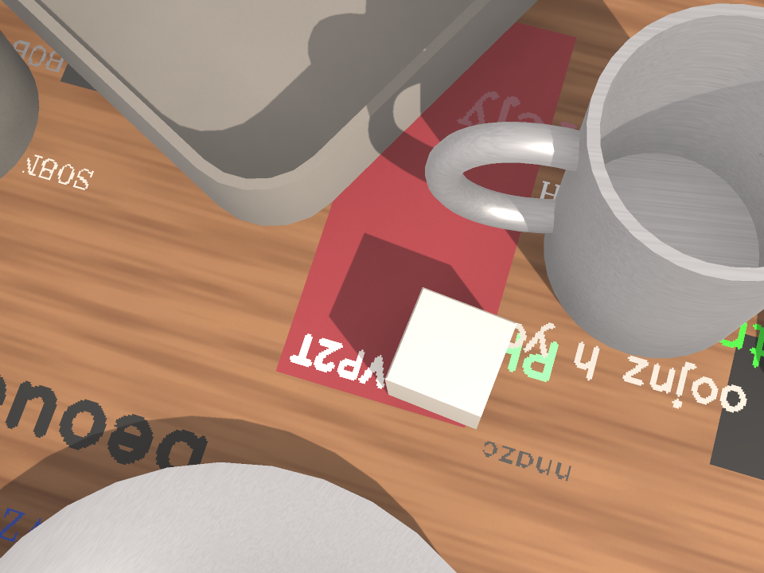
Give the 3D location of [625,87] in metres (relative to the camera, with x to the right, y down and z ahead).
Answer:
(0.061, -0.050, 0.257)

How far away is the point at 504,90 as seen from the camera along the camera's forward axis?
32.7cm

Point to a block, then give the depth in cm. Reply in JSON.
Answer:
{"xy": [449, 357], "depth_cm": 27.7}

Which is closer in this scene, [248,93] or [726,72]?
[726,72]

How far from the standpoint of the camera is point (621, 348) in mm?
301

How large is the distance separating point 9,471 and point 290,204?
0.375ft

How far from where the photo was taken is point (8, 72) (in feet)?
1.01

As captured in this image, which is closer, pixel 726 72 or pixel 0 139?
pixel 726 72

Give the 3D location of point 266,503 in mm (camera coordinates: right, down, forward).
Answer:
(-32, 60, 282)

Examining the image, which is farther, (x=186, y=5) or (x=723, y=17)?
(x=186, y=5)

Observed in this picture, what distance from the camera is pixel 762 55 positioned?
0.815 feet

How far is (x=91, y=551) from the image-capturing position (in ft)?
0.92

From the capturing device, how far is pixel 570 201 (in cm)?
25.8

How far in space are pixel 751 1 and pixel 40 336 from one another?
0.25 m

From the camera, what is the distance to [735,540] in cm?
28.9

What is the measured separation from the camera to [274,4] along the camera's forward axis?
13.20 inches

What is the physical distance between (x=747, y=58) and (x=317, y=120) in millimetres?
132

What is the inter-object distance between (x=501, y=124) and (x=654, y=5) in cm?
11.9
